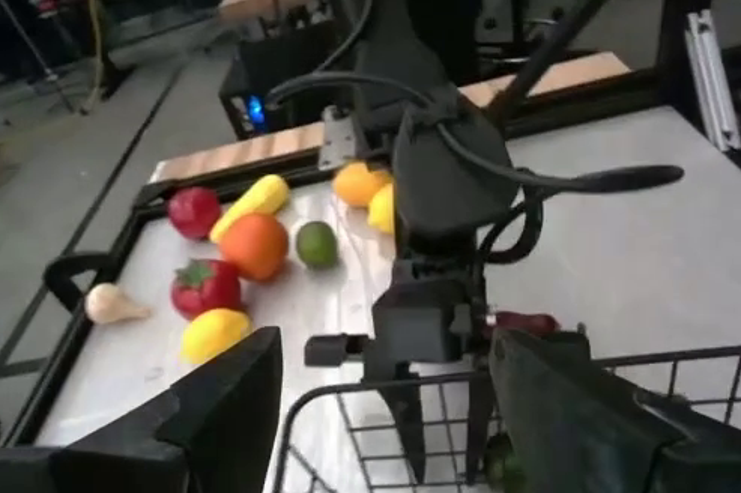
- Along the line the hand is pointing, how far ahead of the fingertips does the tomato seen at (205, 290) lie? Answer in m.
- around 0.349 metres
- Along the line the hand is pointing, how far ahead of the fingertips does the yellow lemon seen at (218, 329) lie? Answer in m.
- around 0.311 metres
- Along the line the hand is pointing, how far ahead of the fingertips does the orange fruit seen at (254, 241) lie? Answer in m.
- around 0.402 metres
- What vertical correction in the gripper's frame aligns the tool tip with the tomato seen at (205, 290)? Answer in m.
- down 0.132 metres
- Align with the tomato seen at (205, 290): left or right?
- left
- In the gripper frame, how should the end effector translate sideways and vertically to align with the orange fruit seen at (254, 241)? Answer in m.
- left 0.104 metres, down 0.097 metres
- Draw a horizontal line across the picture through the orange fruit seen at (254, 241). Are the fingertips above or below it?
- below
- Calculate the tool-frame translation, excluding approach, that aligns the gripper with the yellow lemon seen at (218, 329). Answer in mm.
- left 126 millimetres, down 156 millimetres
